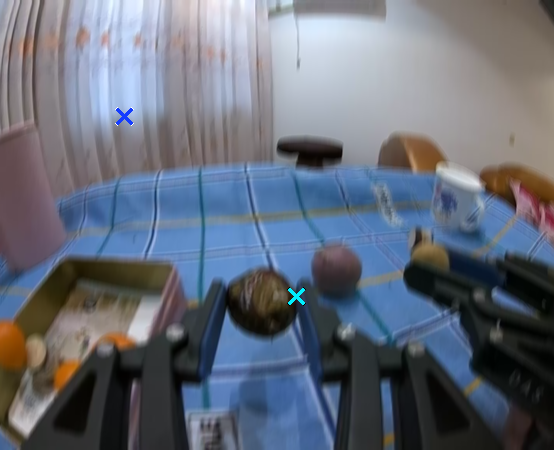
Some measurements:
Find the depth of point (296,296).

About 4.5 inches.

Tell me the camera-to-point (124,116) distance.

36.0 inches, roughly.

